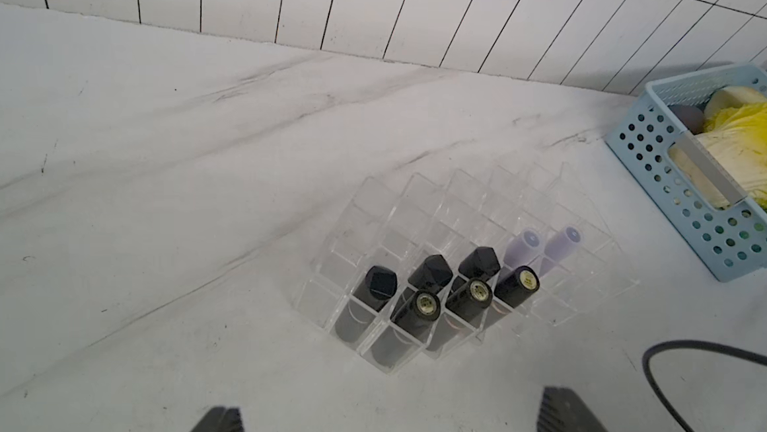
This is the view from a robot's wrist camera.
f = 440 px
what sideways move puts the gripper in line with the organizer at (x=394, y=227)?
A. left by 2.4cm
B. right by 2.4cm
B.
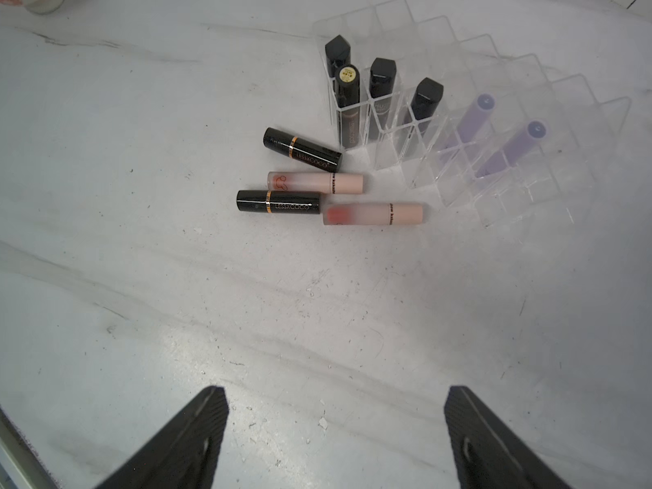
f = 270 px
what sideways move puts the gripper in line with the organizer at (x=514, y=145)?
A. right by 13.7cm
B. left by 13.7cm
A.
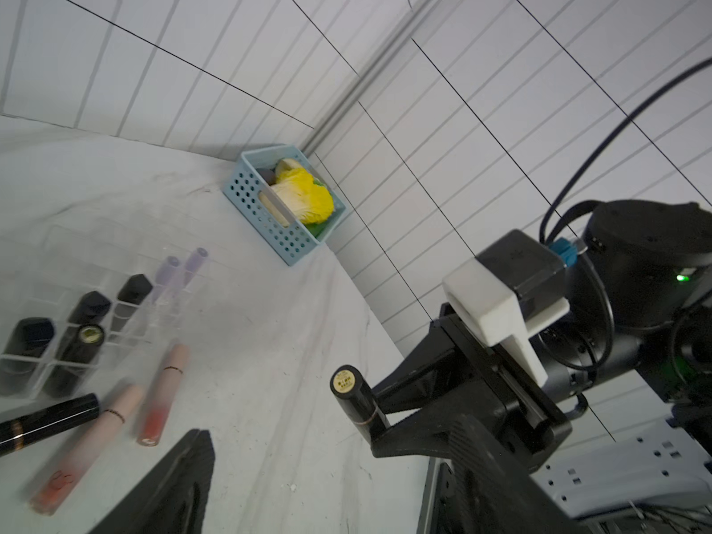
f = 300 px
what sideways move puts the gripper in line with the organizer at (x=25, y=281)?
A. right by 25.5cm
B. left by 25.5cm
B.
